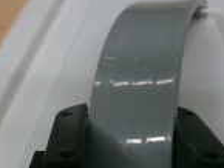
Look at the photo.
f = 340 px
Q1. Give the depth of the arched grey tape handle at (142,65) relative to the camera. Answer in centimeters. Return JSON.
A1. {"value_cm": 9.7}

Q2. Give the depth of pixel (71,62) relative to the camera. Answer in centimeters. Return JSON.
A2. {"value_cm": 17.9}

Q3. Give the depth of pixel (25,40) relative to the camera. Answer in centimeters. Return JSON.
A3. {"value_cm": 18.9}

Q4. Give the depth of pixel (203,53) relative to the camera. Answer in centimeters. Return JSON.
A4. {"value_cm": 17.8}

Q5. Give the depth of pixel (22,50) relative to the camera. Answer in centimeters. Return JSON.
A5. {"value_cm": 18.5}

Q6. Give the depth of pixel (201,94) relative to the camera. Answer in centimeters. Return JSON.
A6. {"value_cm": 16.3}

